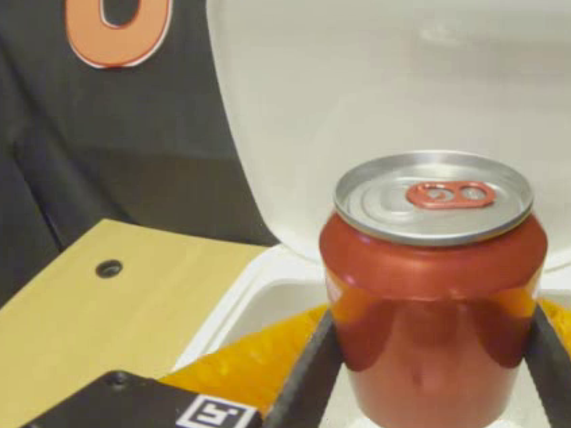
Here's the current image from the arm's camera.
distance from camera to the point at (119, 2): 61.5 centimetres
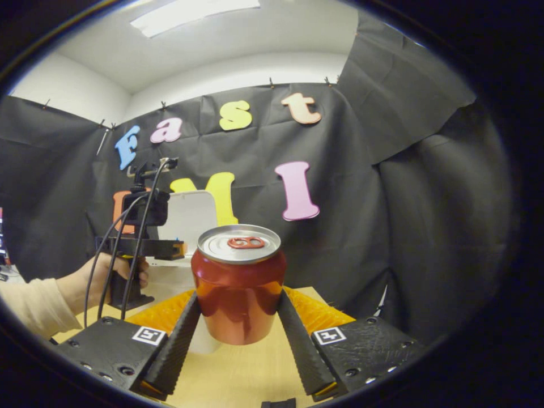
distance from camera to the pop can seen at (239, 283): 8.8 centimetres
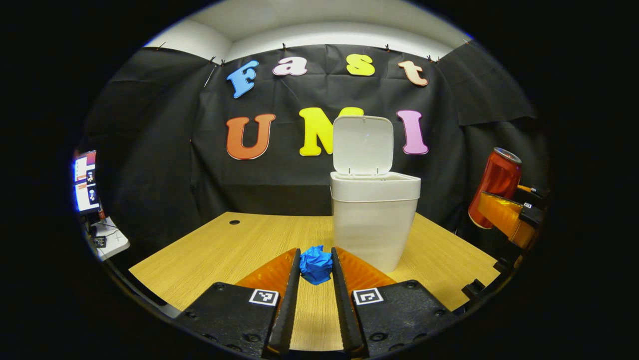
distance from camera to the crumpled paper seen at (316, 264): 11.6 centimetres
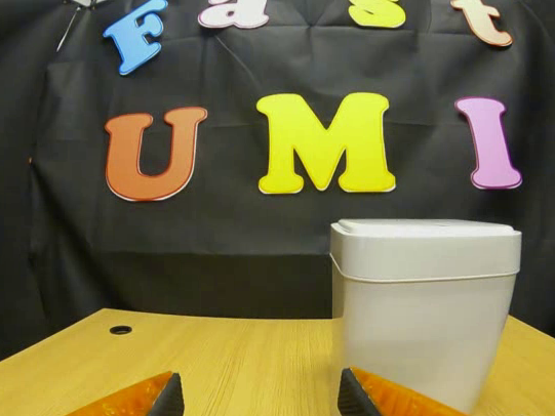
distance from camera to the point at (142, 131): 79.9 centimetres
